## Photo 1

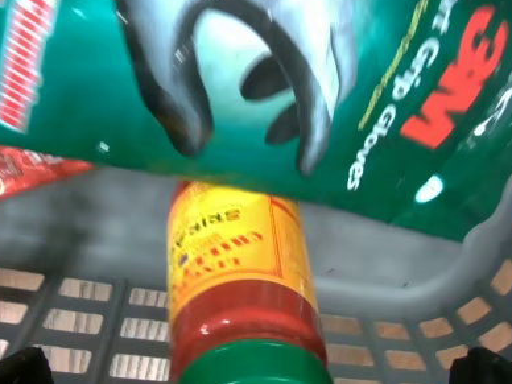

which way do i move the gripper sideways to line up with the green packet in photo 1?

right

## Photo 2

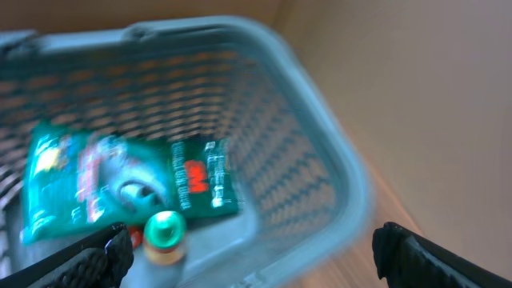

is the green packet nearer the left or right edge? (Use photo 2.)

left

